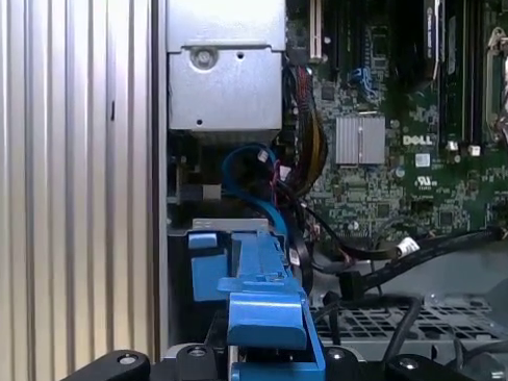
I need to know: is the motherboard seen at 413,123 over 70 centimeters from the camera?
no

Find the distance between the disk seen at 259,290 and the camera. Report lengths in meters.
0.134 meters, roughly.

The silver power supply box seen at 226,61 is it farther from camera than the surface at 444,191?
no

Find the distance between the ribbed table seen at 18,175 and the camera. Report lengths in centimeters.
The camera is 37.9 centimeters from the ribbed table seen at 18,175.

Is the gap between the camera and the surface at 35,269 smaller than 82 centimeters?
yes

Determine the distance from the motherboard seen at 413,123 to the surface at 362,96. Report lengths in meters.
~0.052 meters

